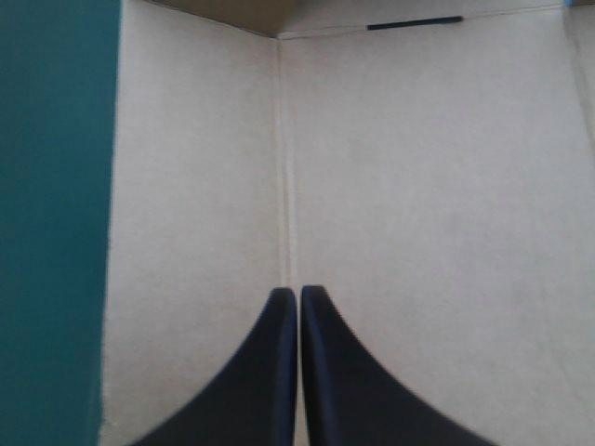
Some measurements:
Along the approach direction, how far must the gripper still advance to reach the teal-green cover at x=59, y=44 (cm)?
25.4 cm
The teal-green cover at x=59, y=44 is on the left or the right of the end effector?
Left
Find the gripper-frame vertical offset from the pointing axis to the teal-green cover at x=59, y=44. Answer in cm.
Up: 5.9 cm
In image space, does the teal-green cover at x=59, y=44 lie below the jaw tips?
No
